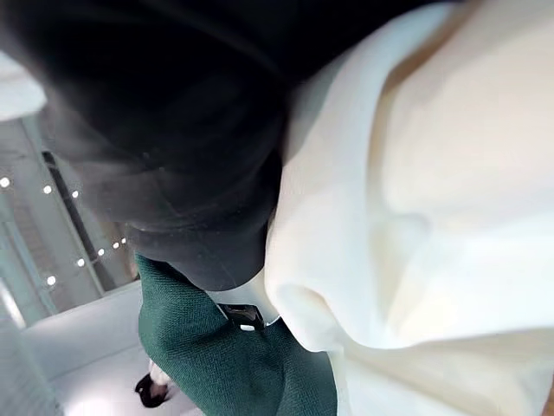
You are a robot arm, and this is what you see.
- depth of the spot at pixel (309, 240): 7.1 centimetres
- farther from lens, the spot at pixel (148, 217) or the spot at pixel (275, 391): the spot at pixel (275, 391)
- the spot at pixel (213, 376) distance from lens: 9.3 centimetres
- estimated depth of the spot at pixel (533, 283): 6.4 centimetres
- viewer distance to the spot at pixel (311, 191): 6.6 centimetres
- the spot at pixel (329, 154) depth estimate: 6.1 centimetres
- Distance (the spot at pixel (148, 217), the spot at pixel (329, 154)): 4.6 centimetres
